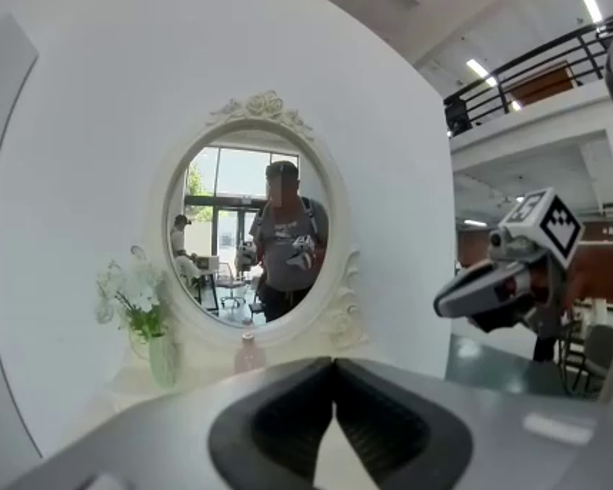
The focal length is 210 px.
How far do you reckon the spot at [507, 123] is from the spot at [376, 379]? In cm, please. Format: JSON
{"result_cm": 342.5}
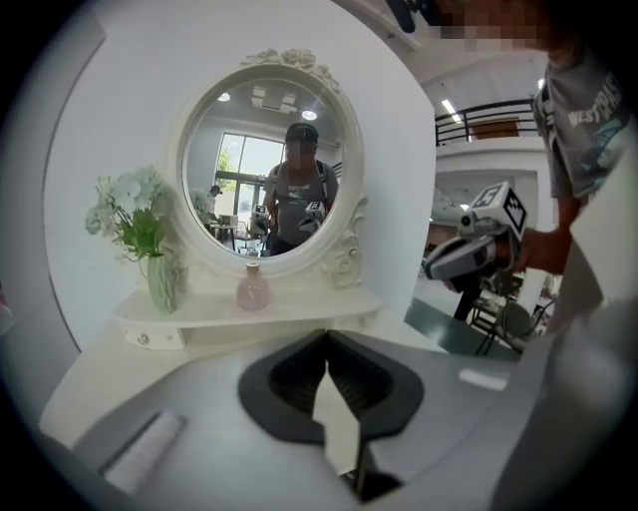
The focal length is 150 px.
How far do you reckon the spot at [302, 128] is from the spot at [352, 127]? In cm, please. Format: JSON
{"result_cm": 16.1}
